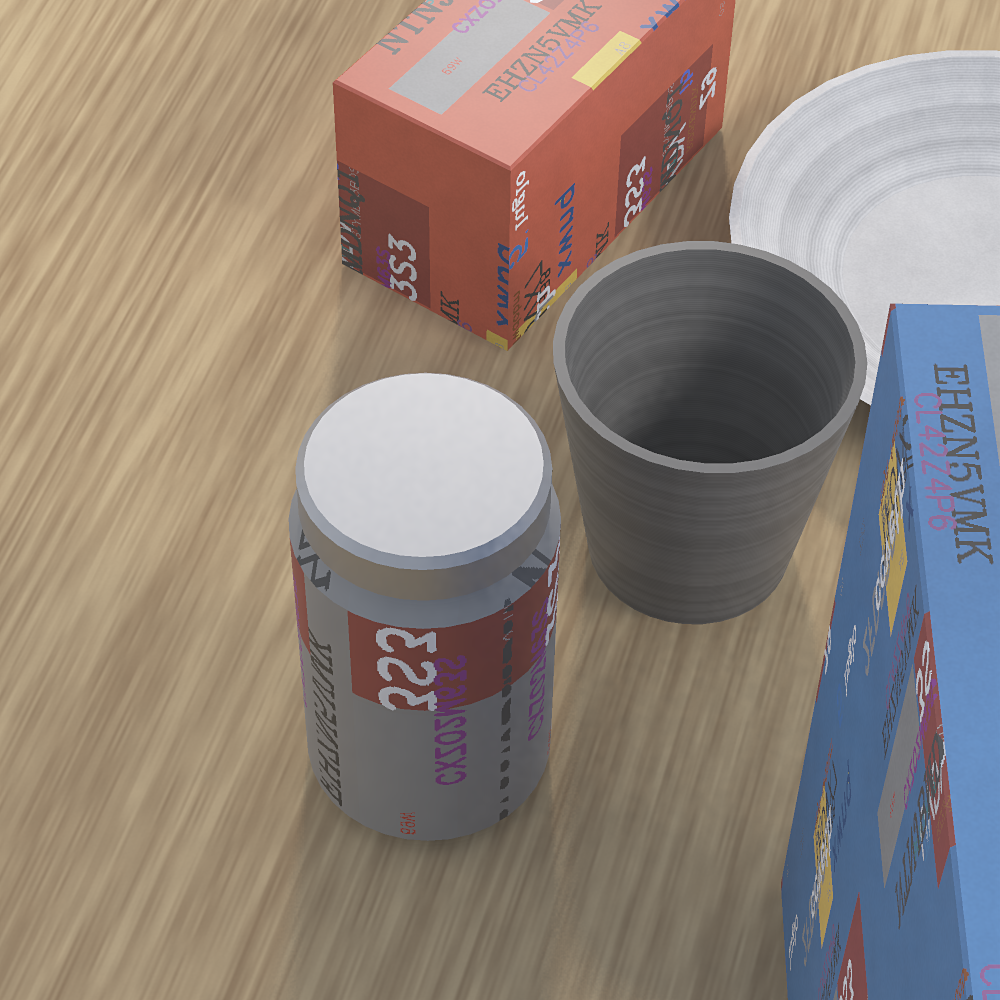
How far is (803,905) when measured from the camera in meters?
0.579

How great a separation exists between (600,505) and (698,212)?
0.526 feet

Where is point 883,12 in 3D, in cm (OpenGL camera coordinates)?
(12.7, 16.1, -83.7)

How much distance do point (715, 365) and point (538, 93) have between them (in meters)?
0.092

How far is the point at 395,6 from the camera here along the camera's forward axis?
837mm

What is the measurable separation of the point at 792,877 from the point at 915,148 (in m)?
0.275

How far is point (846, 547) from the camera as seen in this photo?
0.519 meters

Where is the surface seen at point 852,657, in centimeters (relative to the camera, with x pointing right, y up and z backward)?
(7.0, -3.1, -50.6)

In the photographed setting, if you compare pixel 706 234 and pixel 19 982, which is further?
pixel 706 234

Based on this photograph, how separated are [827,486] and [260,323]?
6.81 inches

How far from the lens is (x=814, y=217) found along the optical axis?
0.762 meters

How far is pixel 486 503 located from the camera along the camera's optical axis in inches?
21.87

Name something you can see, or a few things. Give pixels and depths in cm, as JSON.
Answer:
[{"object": "cup", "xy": [702, 395], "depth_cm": 69.1}]

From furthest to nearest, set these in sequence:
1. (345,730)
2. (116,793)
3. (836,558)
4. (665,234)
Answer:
1. (665,234)
2. (836,558)
3. (116,793)
4. (345,730)

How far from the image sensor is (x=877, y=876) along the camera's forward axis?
0.467 metres

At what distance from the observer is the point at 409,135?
0.699 meters

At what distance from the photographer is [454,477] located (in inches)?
22.06

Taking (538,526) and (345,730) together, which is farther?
(345,730)
